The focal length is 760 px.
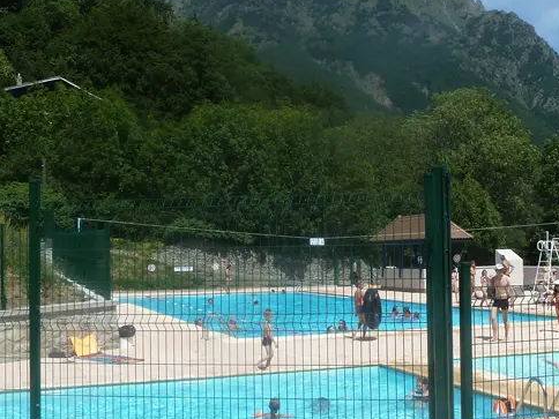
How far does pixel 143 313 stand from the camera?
21.6 feet

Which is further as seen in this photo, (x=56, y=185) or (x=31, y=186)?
(x=56, y=185)

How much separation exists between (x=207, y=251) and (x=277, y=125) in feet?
111

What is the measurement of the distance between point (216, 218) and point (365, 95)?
3817cm

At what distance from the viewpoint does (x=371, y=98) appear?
4467cm

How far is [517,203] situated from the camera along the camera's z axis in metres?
47.8

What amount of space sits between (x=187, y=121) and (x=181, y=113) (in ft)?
24.9

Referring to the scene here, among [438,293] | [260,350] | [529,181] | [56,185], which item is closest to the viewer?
[438,293]

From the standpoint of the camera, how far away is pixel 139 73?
181 feet

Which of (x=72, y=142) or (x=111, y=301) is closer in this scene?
(x=111, y=301)

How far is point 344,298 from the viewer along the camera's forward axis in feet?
19.6

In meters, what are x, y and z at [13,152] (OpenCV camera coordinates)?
(-13.23, -2.81, 37.51)

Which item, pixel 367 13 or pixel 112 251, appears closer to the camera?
pixel 112 251

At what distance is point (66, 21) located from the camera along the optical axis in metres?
58.4

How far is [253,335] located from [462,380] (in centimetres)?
271

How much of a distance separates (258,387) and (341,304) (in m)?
3.67

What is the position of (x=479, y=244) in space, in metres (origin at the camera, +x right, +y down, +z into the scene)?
(11.32, 1.96, 42.77)

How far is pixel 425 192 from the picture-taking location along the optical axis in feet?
17.8

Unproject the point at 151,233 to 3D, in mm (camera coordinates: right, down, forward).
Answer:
(-1076, 204, 6366)

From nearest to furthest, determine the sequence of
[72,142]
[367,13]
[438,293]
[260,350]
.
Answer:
1. [438,293]
2. [260,350]
3. [72,142]
4. [367,13]

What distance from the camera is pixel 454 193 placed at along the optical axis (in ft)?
142

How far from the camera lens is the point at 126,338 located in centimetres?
858

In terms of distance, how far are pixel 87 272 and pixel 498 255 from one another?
27.8 m
